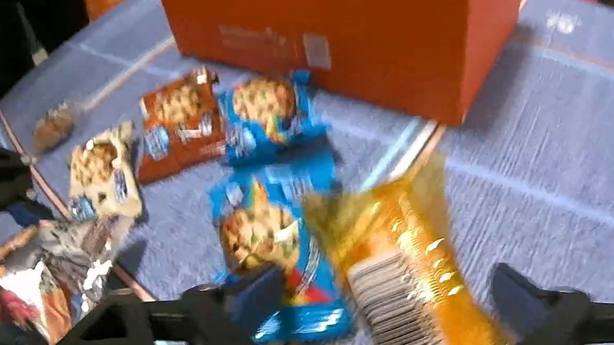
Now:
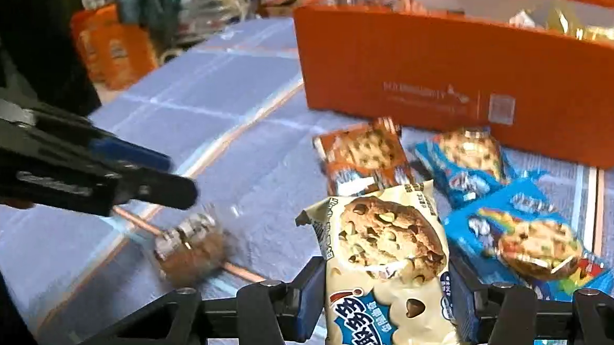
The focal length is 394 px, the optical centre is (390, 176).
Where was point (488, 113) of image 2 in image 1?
[306, 55]
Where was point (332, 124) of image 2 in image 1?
[190, 69]
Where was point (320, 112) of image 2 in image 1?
[185, 58]
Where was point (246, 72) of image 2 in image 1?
[158, 17]
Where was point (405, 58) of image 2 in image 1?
[227, 1]
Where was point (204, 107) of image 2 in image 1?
[110, 56]
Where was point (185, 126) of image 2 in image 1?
[89, 75]
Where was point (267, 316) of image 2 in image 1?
on the gripper
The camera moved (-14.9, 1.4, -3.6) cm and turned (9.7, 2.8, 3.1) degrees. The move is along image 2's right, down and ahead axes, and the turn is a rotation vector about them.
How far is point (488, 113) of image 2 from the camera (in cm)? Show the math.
In image 1: (306, 55)
Lens distortion: small
Corrected for the turn = (306, 55) rotated by (-9.7, -2.8, -3.1) degrees = (284, 129)
Parallax in x = 284 − 488 = -204 px
Pixels from centre = 284 − 390 = -106 px
Depth = (focal length × move right − pixels from centre × move ahead) ÷ parallax = (394 × (-14.9) − (-106) × (-3.6)) ÷ (-204) = (-5870.6 − 381.6) ÷ (-204) = -6252.2 ÷ (-204) = 30.6 cm
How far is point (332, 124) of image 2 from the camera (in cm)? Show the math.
In image 1: (190, 69)
Lens distortion: too large to triangulate
Depth ≈ 35.4 cm
